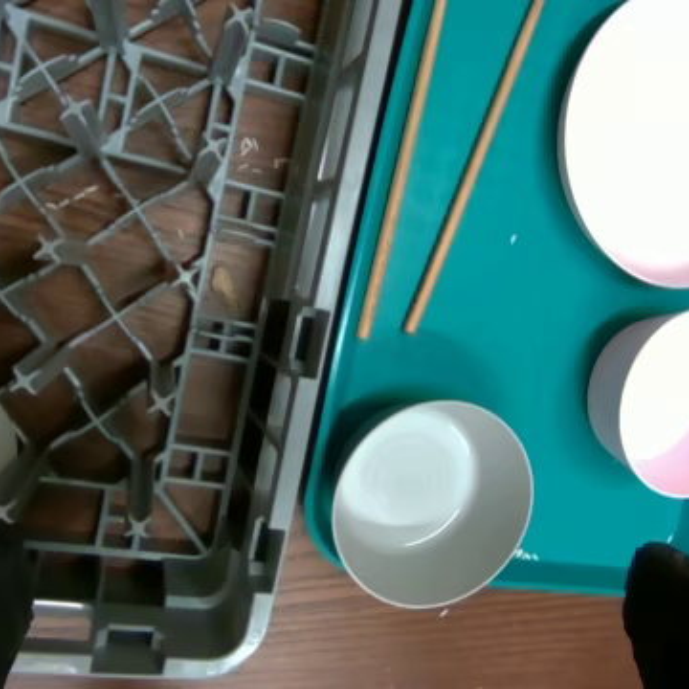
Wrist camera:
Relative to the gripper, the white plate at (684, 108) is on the right.
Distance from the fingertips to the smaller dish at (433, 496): 12.1 inches.
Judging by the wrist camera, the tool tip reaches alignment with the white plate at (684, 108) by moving up.
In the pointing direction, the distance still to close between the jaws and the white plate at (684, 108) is 14.0 inches.
